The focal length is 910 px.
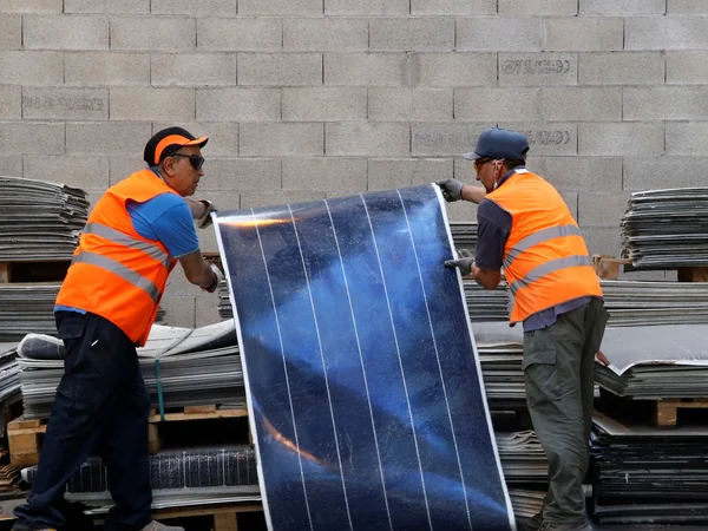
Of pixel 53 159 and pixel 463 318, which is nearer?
pixel 463 318

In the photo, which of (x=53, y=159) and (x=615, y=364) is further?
(x=53, y=159)

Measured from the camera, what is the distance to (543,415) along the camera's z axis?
4.56 metres

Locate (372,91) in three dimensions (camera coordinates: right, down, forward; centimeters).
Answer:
(16, -152, 793)

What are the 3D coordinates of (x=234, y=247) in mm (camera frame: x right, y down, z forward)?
(-646, -99, 4891)

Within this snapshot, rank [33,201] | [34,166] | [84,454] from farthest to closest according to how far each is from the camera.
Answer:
[34,166], [33,201], [84,454]

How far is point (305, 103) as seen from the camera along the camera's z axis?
795cm

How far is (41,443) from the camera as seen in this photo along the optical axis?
15.6 feet

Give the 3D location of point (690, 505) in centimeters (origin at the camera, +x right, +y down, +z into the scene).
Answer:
(182, 130, 490)

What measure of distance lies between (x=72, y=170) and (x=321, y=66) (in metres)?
2.37

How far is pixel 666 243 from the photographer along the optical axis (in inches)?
255

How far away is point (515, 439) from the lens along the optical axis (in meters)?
4.83

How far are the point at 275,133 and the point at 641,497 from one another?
4493mm

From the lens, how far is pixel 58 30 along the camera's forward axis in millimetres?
7885

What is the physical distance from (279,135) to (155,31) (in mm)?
1400

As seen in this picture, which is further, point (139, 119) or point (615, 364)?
point (139, 119)

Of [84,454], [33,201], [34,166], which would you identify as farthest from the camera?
[34,166]

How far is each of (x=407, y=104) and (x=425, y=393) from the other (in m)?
3.87

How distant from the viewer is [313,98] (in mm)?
7944

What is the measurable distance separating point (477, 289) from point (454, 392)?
5.44 feet

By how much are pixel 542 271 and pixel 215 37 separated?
447 cm

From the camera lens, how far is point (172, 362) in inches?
189

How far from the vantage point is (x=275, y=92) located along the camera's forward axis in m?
7.95
